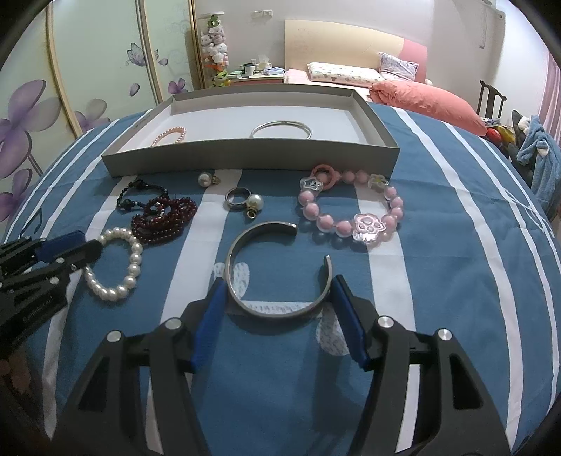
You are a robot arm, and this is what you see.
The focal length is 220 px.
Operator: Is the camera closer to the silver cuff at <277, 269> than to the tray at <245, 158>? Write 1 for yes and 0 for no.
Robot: 1
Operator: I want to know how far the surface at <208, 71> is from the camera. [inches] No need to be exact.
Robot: ~63 inches
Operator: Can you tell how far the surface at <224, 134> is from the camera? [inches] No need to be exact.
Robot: ~10 inches
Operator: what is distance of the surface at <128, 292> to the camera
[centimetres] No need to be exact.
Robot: ~12 centimetres
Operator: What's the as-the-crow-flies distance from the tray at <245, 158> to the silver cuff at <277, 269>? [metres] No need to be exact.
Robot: ~0.11 metres
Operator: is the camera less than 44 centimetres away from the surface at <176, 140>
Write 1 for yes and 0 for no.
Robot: 1
